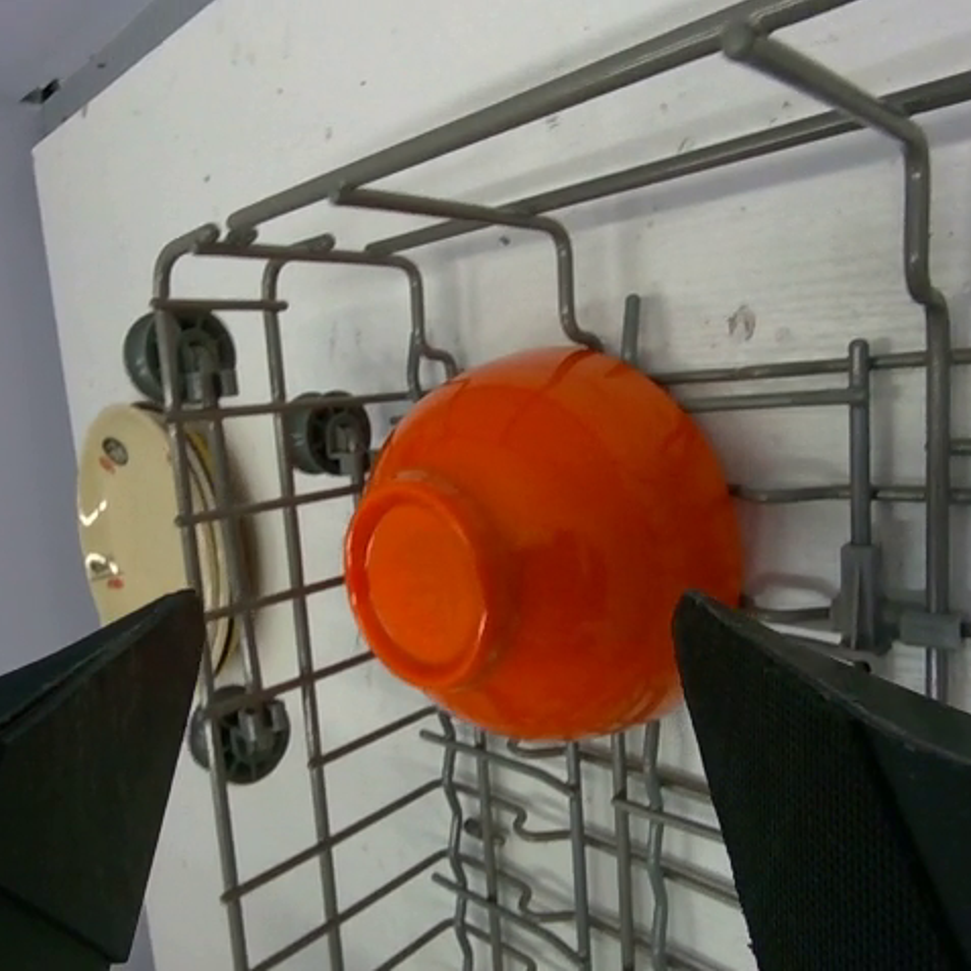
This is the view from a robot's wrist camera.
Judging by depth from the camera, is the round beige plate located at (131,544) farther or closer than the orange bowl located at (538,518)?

farther

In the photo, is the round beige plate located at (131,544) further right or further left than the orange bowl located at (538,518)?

left

